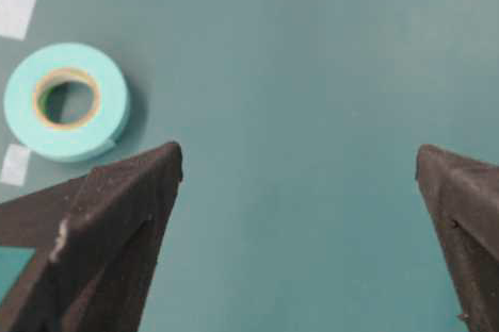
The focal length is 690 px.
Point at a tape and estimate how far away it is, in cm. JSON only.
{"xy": [53, 65], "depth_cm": 31.8}
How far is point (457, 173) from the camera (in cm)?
12.9
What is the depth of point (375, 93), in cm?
33.5
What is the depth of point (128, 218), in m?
0.117
